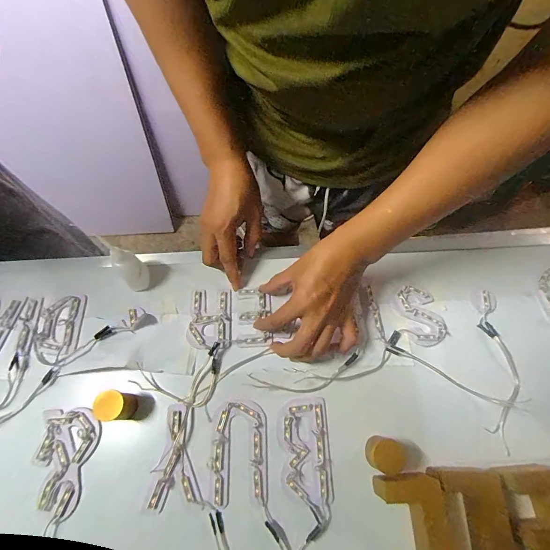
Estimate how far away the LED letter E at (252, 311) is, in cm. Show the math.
Edge pixels: (253, 289), (253, 345)
Real span ≈ 7.5 cm
Span in pixels = 345 - 289 = 56 px
Focal length ≈ 320 px
Distance from the camera = focal length × real span / span in pixels = 320 × 7.5 / 56 = 42.9 cm
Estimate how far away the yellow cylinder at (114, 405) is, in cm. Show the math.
Edge pixels: (91, 405), (138, 405)
Real span ≈ 5.4 cm
Span in pixels = 138 - 91 = 47 px
Distance from the camera = focal length × real span / span in pixels = 320 × 5.4 / 47 = 36.8 cm
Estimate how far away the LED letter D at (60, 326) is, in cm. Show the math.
Edge pixels: (65, 296), (50, 364)
Real span ≈ 9.4 cm
Span in pixels = √((65 - 50)² + (364 - 296)²) = 70 px
Distance from the camera = focal length × real span / span in pixels = 320 × 9.4 / 70 = 43.0 cm
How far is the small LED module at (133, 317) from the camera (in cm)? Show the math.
Edge pixels: (130, 308), (132, 327)
Real span ≈ 2.5 cm
Span in pixels = √((132 - 130)² + (327 - 308)²) = 19 px
Distance from the camera = focal length × real span / span in pixels = 320 × 2.5 / 19 = 42.1 cm
